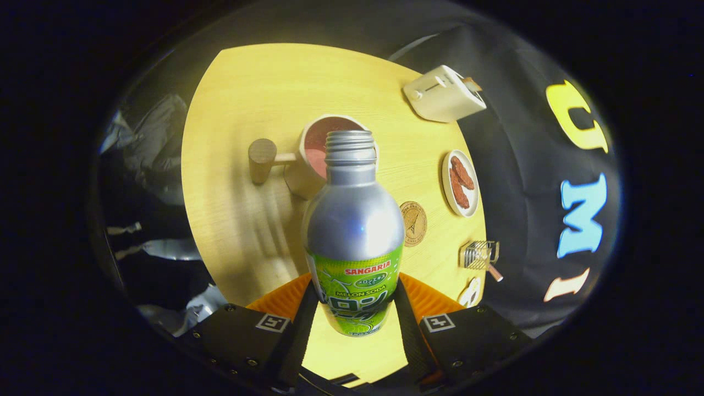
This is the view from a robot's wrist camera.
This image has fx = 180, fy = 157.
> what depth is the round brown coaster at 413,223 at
Roughly 34 cm from the viewpoint.
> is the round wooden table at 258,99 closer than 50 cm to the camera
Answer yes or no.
yes
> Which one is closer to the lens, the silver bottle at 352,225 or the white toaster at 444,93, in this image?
The silver bottle is nearer.
